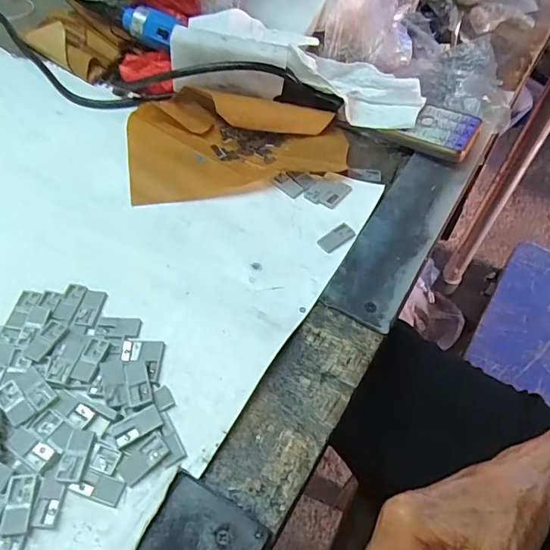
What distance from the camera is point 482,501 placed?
0.738ft

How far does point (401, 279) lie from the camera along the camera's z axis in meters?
0.34

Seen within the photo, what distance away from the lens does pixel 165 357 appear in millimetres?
297

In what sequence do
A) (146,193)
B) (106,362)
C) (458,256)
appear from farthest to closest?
1. (458,256)
2. (146,193)
3. (106,362)

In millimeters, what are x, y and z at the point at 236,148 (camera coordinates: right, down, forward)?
(-35, -115, 436)

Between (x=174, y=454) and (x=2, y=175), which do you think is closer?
(x=174, y=454)

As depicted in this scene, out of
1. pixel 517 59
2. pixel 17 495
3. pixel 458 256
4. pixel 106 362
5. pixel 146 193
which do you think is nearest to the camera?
pixel 17 495

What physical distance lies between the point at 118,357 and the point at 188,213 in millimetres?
136

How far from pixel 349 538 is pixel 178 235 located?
0.31 meters

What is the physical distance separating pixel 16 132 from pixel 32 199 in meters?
0.10

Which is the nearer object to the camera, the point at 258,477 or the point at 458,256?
the point at 258,477

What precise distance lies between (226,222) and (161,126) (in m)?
0.13

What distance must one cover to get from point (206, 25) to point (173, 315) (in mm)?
295

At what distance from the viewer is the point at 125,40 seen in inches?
20.20

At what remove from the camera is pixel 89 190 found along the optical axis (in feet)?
1.31

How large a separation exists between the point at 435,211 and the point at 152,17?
14.06 inches

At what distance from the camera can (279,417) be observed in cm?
28.5

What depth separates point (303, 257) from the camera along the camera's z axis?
0.36 meters

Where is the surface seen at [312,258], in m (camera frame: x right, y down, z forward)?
(0.028, -0.012, 0.360)

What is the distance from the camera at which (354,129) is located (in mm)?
442

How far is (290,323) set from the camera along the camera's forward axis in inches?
12.63

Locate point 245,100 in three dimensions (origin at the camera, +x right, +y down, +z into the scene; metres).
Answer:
(-0.027, -0.158, 0.432)

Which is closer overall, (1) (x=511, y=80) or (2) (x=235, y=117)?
(2) (x=235, y=117)
